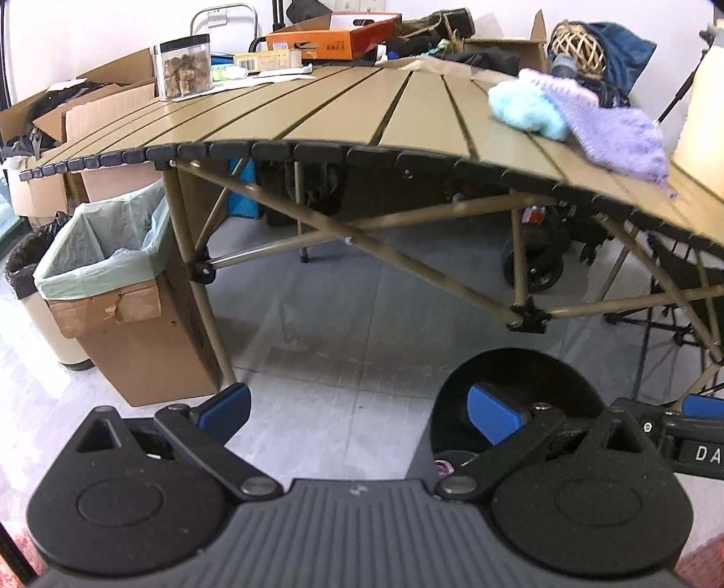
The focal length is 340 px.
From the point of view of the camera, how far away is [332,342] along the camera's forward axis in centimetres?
71.8

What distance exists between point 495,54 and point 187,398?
3.144 ft

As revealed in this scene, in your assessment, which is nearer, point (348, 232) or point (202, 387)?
point (348, 232)

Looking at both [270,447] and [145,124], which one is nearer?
[145,124]

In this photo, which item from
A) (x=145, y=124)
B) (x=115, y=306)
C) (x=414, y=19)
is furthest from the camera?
(x=414, y=19)

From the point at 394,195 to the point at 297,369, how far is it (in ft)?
2.624

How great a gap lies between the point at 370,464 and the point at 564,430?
0.511 m

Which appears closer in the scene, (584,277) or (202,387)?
(202,387)

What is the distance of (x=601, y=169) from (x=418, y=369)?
53.4 centimetres

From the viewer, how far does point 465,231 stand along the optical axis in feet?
3.496

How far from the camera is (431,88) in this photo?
0.393 metres

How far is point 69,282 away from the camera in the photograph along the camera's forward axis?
335 millimetres

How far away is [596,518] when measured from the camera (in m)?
0.040

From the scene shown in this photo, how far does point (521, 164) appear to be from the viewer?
0.182 meters

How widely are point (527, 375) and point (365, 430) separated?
0.311 m

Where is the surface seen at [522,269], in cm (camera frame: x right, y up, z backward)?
(19.4, 3.1, -38.0)

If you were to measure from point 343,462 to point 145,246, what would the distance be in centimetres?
45.1

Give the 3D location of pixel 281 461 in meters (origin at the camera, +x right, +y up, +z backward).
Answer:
(-0.137, -0.283, -0.520)

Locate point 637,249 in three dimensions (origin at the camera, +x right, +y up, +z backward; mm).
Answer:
(264, 44, -246)

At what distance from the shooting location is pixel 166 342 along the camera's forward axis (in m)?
0.477

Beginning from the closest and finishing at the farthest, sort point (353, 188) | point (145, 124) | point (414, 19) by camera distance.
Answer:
1. point (145, 124)
2. point (414, 19)
3. point (353, 188)

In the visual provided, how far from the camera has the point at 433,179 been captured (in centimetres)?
131.3

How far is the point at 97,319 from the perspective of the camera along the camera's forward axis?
1.231 feet
